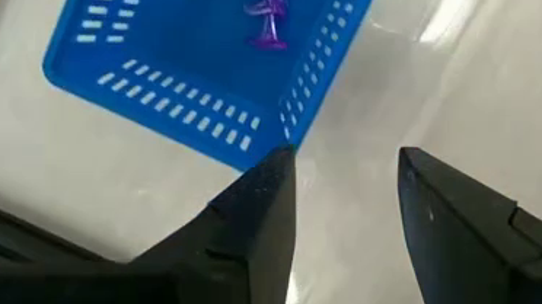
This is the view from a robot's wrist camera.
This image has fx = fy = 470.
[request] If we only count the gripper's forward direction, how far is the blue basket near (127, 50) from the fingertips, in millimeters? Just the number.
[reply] 136
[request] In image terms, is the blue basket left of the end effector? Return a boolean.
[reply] true
